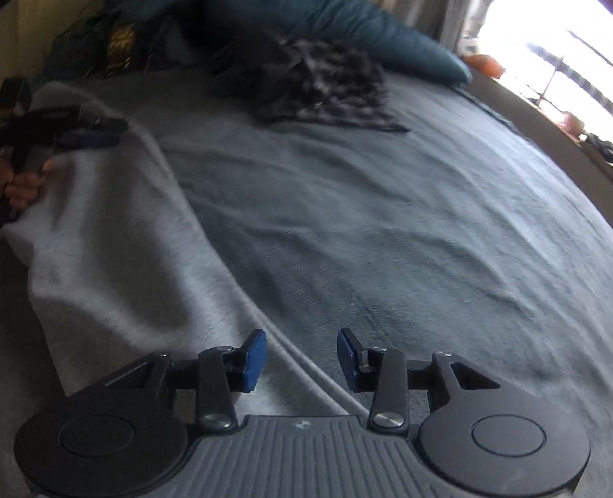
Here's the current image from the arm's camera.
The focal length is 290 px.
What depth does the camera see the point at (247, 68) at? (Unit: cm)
44.4cm
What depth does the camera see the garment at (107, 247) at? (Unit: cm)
18.2cm
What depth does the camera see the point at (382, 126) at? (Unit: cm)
50.3cm
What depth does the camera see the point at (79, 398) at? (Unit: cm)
5.2cm
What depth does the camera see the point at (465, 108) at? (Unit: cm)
85.9cm
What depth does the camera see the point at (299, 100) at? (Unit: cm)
49.7cm
